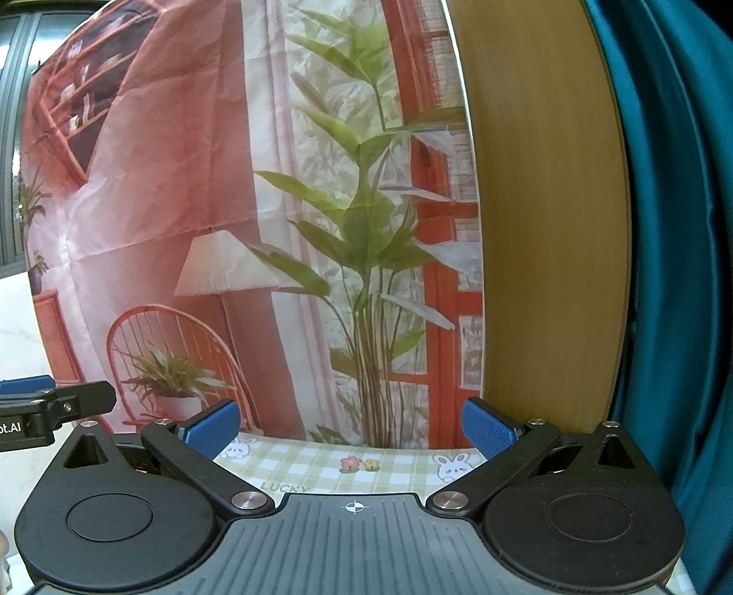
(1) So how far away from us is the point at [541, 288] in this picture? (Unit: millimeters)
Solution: Depth: 572mm.
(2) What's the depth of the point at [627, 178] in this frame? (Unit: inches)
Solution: Roughly 17.2in.
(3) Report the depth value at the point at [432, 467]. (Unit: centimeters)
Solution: Depth: 59.3cm.
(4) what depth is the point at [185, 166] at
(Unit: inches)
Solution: Looks like 22.7in.
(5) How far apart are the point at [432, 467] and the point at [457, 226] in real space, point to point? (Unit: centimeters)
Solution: ~44.3cm
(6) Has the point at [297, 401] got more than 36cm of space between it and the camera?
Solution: yes
